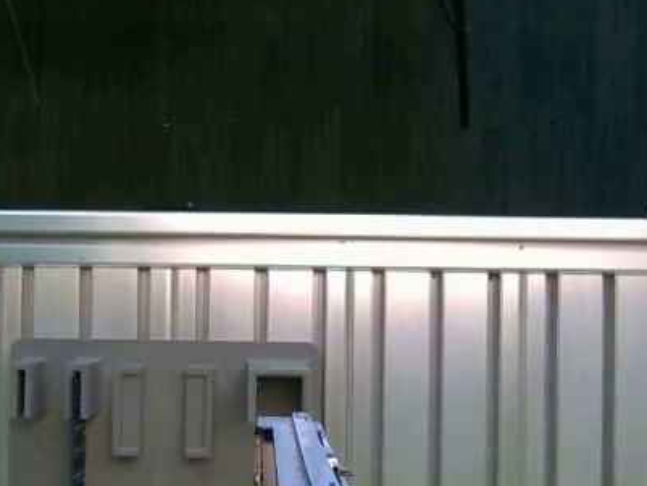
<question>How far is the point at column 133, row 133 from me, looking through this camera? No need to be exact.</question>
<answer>1.2 meters</answer>
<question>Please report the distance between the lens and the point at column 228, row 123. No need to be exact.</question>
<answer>1.3 meters</answer>
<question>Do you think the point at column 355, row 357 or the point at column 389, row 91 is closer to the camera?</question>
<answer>The point at column 355, row 357</answer>
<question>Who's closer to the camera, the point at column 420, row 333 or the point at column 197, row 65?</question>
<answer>The point at column 420, row 333</answer>
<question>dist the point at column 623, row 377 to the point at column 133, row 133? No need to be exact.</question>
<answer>1.0 meters</answer>
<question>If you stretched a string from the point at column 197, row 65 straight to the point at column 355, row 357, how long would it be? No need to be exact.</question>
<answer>1.0 meters</answer>
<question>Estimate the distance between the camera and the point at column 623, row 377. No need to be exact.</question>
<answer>0.4 meters</answer>
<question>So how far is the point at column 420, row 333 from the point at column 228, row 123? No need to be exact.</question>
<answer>0.9 meters</answer>
